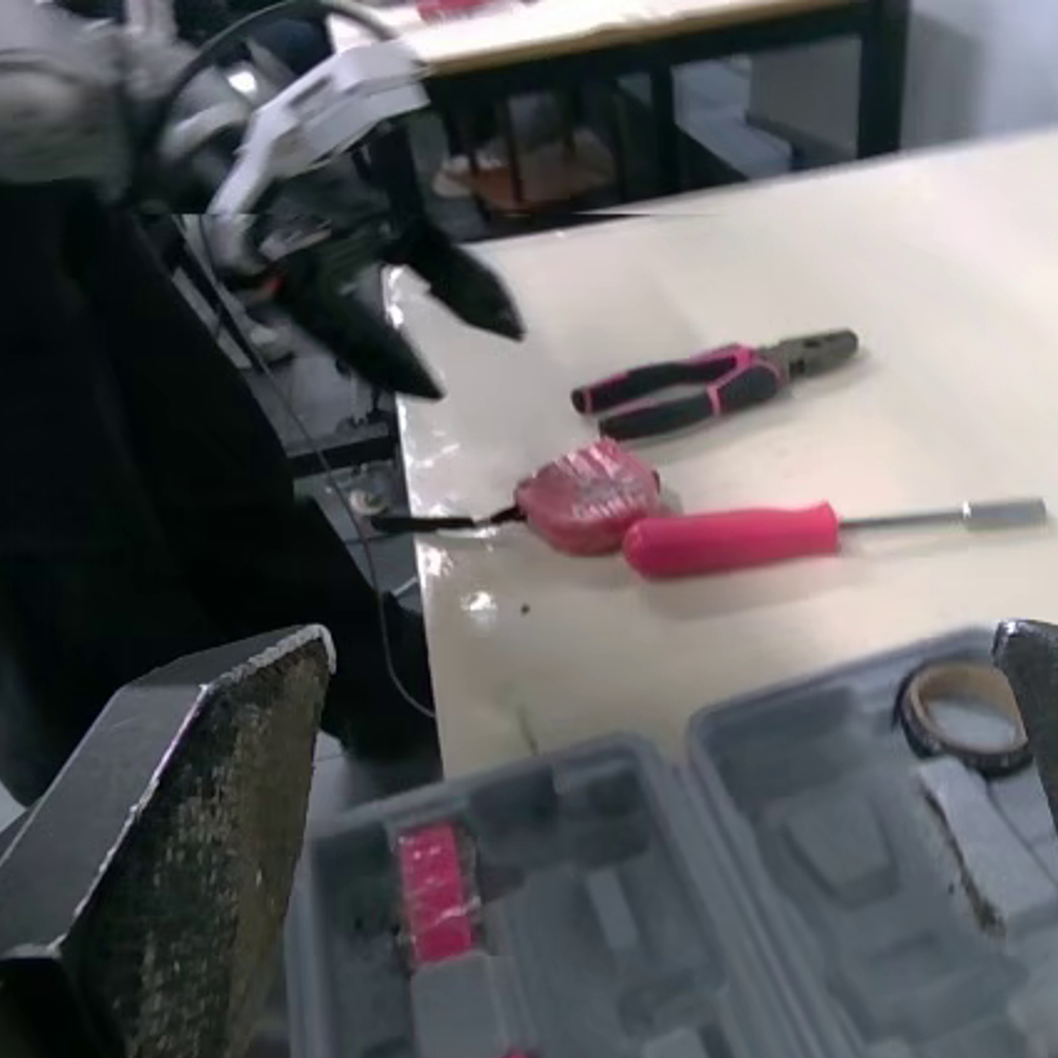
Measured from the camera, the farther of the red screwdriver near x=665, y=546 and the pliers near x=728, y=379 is the pliers.
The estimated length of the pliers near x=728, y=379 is 0.143 m.
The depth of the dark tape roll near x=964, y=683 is 0.318 m.
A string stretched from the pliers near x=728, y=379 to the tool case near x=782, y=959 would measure 0.311 m.
